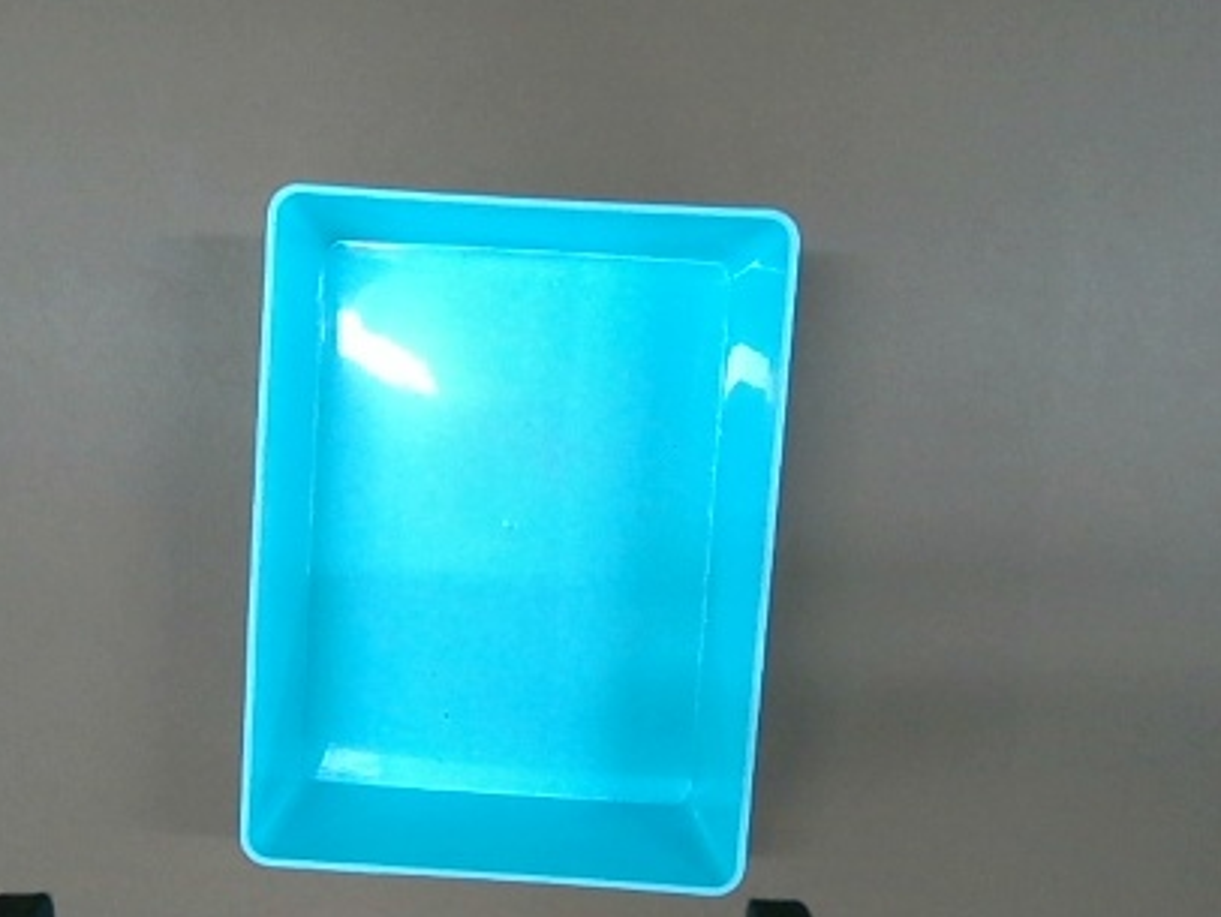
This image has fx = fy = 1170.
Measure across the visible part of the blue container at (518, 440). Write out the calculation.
Real size ≈ 32.2 cm
Edge pixels: (497, 876), (534, 200)
Size in the image = √((534 − 497)² + (876 − 200)²) = 677 px
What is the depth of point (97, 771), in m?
0.66
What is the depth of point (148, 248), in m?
0.63
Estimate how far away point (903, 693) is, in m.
0.64
